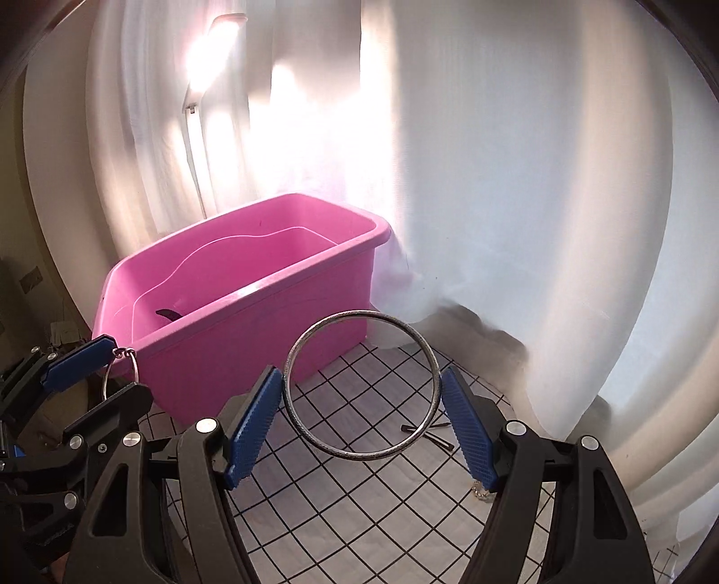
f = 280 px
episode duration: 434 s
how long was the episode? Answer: 434 s
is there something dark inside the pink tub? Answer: yes, a dark object
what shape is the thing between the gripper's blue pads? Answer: a round ring
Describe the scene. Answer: A black gripper with blue pads holds a thin metal ring in front of a large pink tub. The tub sits on a white surface with a black grid pattern, with a few small dark items lying nearby. White curtains hang behind it, with bright light coming through on the left.
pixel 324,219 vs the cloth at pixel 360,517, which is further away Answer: pixel 324,219
